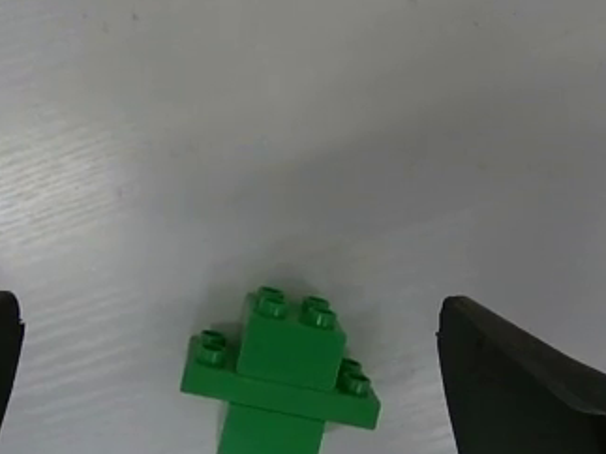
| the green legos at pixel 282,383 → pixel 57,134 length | 11.1 cm |
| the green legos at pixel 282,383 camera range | 23.0 cm |
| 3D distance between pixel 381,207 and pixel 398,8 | 6.8 cm |
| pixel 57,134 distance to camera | 24.3 cm |
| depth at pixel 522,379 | 10.6 cm |
